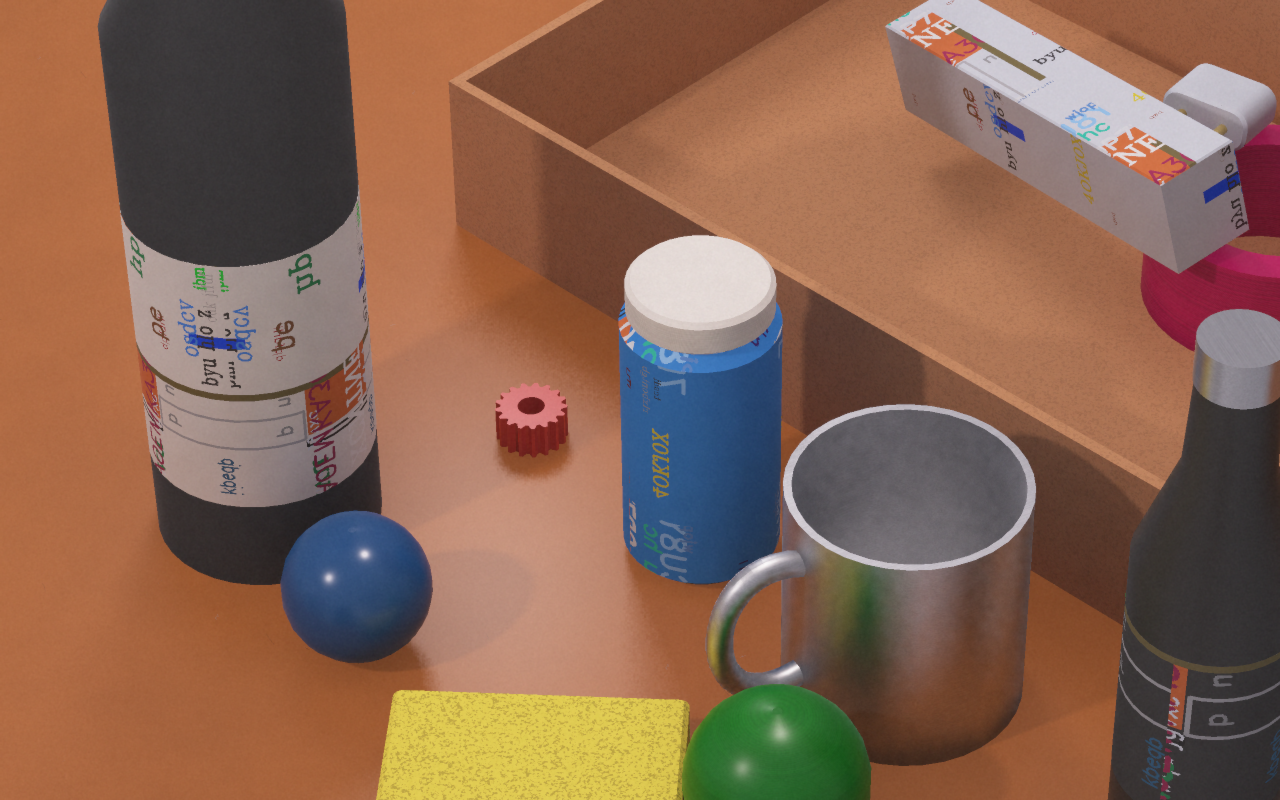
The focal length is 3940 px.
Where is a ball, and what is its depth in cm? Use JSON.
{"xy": [356, 586], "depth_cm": 144.4}
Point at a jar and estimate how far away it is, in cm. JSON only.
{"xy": [700, 408], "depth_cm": 144.8}
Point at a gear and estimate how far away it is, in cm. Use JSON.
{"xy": [531, 420], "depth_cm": 156.6}
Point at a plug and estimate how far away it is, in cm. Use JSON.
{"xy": [1224, 102], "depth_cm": 162.6}
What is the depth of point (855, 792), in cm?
136.5
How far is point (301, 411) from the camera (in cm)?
146.7
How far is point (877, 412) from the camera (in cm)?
144.1
